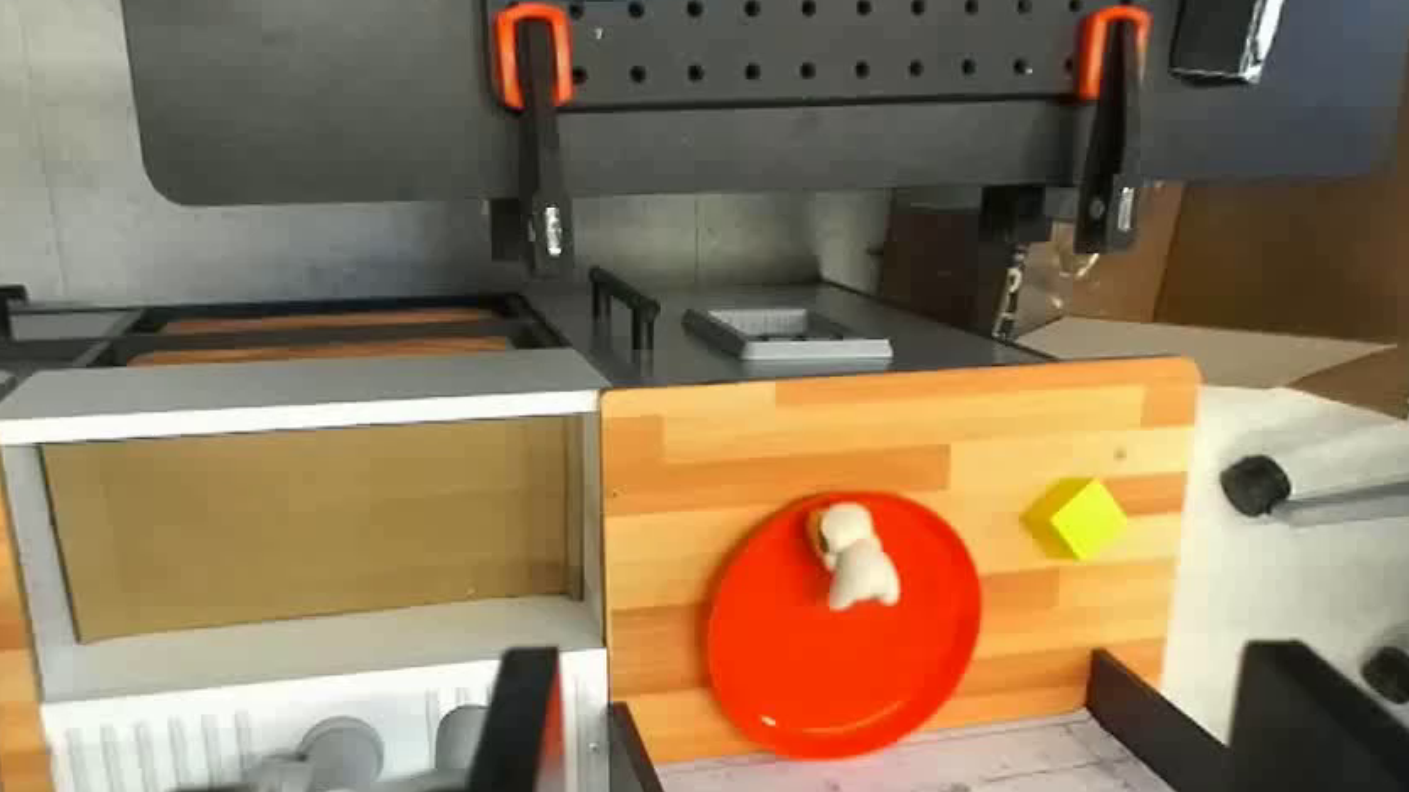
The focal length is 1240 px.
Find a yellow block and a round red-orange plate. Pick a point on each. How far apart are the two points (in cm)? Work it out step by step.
Yellow block: pixel (1073, 520), depth ≈ 82.8 cm
Round red-orange plate: pixel (833, 681), depth ≈ 82.7 cm
Offset across the image ≈ 19.3 cm
Depth offset = 82.8 - 82.7 = 0.1 cm
Distance = √(offset across the image² + depth offset²) = √(19.3² + 0.1²) = 19.3 cm
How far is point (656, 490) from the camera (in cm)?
77.6
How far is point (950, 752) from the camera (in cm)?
85.3
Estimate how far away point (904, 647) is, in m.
0.831
